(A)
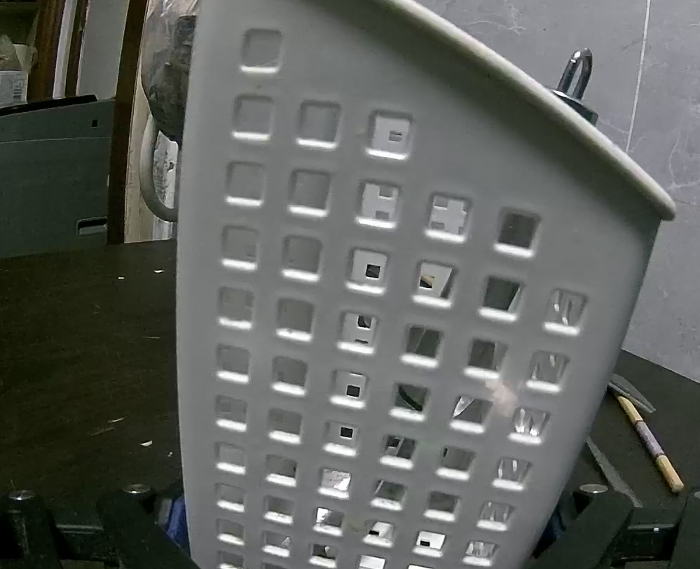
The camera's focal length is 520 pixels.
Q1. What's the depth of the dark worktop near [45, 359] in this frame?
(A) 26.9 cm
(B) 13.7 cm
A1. A

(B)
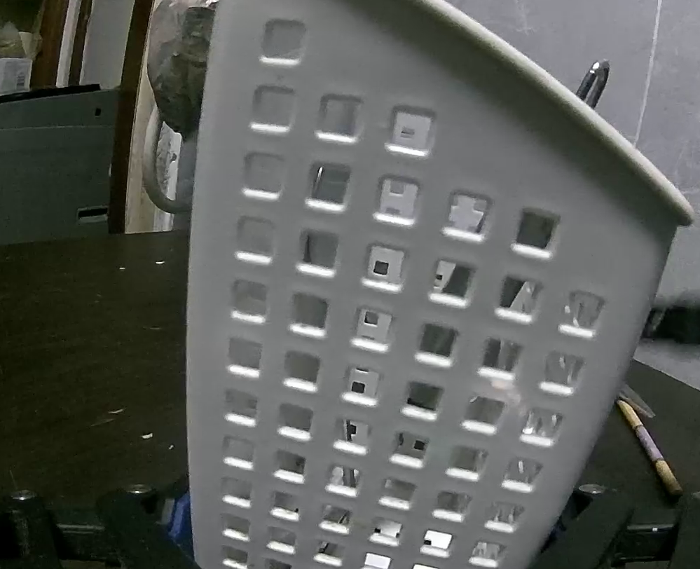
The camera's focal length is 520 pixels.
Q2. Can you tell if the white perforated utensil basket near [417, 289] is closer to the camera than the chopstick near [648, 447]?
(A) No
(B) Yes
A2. B

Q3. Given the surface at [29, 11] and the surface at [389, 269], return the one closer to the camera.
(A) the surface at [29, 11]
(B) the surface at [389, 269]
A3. B

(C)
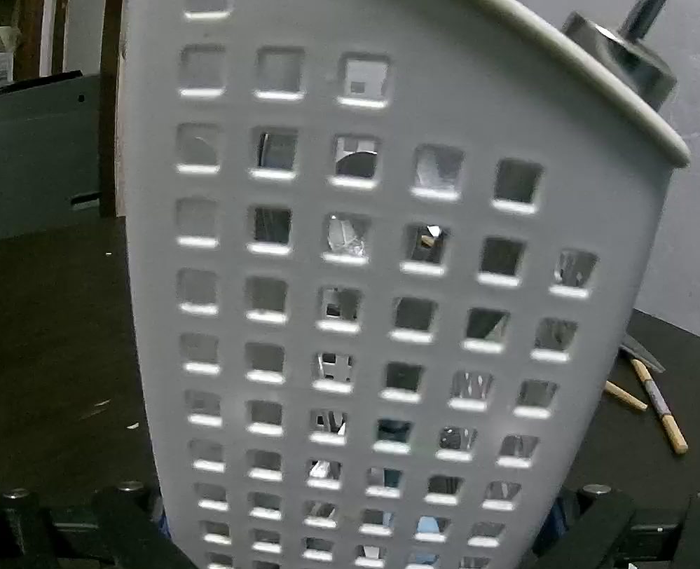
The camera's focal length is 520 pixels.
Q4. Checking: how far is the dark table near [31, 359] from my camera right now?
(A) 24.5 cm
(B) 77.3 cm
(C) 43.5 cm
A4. A

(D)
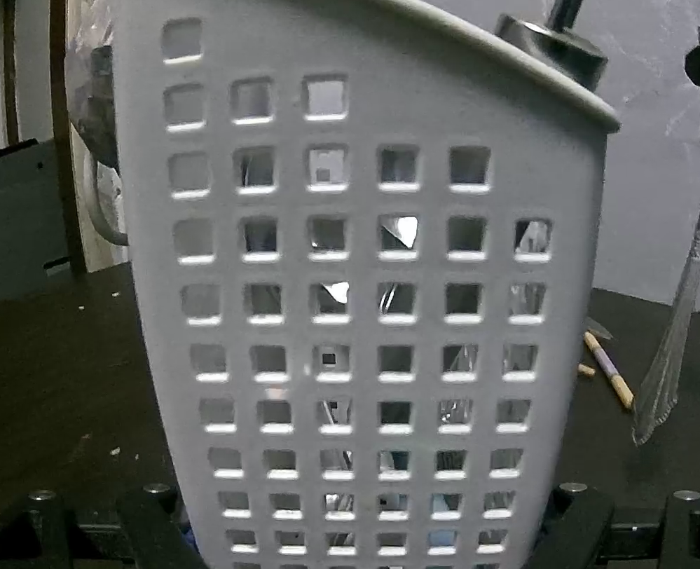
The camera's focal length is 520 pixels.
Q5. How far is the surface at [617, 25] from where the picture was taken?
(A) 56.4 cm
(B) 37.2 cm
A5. B

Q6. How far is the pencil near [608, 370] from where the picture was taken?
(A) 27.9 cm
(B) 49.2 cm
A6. A

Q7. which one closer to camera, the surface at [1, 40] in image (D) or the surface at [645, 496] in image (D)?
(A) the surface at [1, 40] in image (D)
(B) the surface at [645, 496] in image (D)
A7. B

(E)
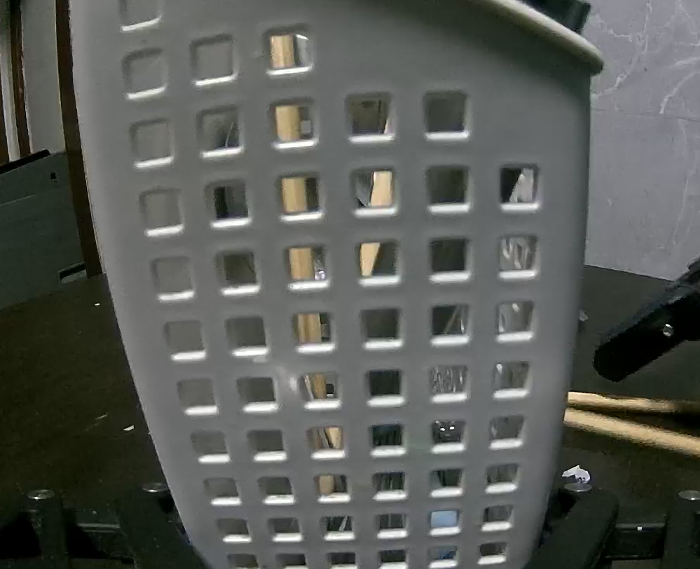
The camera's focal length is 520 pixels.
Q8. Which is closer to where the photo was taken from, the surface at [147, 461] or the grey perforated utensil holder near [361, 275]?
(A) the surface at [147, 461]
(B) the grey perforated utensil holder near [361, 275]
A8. B

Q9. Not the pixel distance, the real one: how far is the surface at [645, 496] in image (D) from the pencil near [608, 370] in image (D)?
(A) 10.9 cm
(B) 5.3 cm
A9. A

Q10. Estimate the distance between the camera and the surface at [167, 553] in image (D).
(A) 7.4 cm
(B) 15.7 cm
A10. A

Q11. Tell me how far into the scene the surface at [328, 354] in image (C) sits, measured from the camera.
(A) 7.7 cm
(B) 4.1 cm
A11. A

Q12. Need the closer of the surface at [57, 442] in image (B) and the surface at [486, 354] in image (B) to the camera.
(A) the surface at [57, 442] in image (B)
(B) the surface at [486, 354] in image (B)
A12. B

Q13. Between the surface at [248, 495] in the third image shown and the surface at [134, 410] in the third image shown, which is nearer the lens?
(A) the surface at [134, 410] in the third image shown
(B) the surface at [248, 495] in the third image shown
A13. B

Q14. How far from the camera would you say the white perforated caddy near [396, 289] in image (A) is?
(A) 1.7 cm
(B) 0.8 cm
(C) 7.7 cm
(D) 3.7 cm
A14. C

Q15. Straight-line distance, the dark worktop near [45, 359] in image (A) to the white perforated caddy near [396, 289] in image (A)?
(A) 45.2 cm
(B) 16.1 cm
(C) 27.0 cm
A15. C

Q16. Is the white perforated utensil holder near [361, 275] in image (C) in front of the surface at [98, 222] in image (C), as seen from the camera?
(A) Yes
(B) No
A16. A

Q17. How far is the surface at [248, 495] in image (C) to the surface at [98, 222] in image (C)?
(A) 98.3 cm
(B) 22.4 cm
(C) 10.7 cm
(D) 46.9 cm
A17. D

